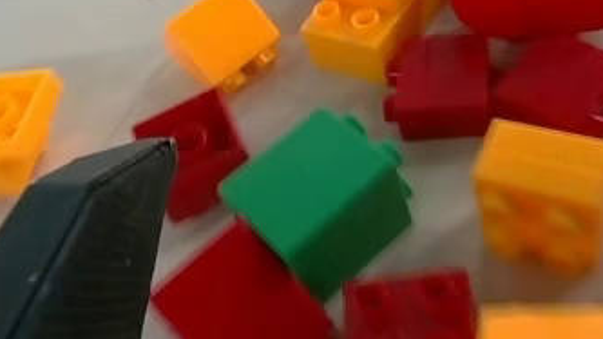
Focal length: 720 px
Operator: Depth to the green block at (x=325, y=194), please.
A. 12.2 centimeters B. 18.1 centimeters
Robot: B
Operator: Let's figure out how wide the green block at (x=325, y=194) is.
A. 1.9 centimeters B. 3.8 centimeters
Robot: B
